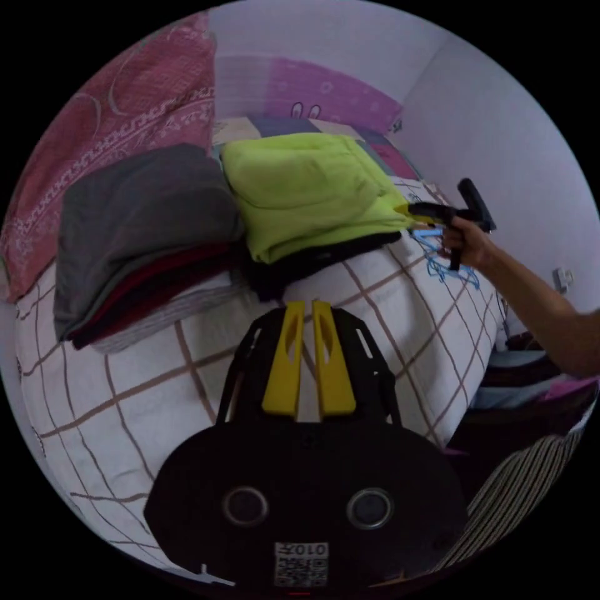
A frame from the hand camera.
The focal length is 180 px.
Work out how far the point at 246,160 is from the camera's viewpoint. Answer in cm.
~20.0 cm
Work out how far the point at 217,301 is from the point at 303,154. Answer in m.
~0.296 m
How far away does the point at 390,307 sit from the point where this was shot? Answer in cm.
~39.5 cm
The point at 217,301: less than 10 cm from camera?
no
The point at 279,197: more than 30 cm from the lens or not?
no
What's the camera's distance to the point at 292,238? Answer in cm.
~23.7 cm
